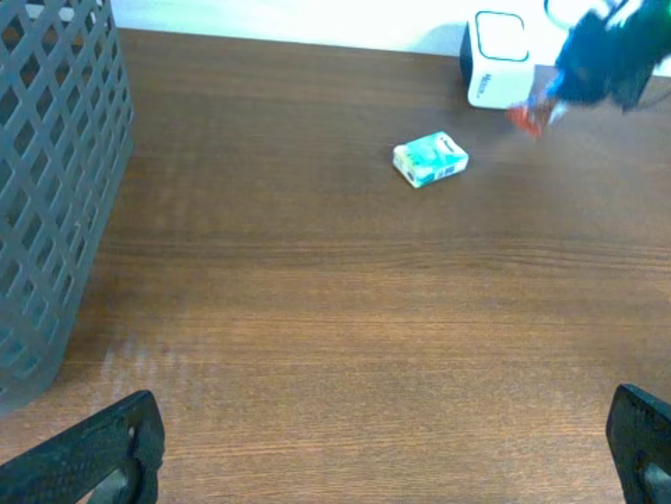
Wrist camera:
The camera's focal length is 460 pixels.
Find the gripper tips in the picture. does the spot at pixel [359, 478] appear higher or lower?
lower
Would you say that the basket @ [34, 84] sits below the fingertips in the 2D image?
no
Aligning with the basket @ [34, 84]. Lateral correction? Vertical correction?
left: 21.8 centimetres and up: 4.3 centimetres
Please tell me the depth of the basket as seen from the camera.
27.6 centimetres
